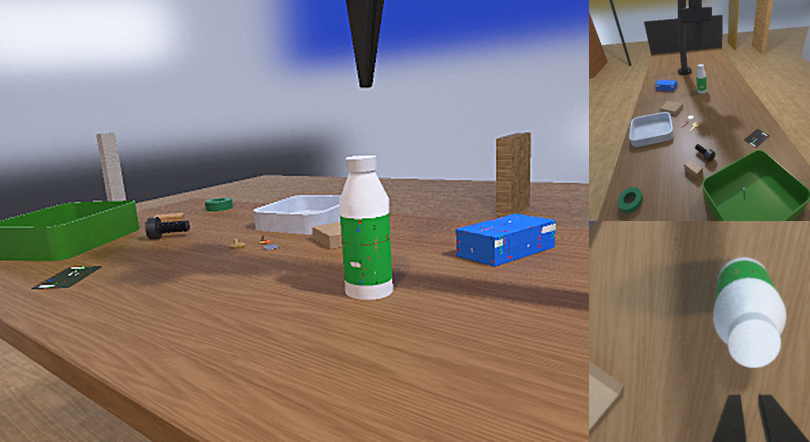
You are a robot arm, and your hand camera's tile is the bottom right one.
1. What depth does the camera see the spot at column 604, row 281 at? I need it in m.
0.340 m.
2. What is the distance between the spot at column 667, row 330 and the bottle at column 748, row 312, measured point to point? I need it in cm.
16.3 cm.
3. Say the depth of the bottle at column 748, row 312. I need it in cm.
20.4 cm.
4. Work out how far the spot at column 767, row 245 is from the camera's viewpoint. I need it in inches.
12.4 in.
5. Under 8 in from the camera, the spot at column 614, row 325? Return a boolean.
False
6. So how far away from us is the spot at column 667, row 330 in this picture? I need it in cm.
35.4 cm.
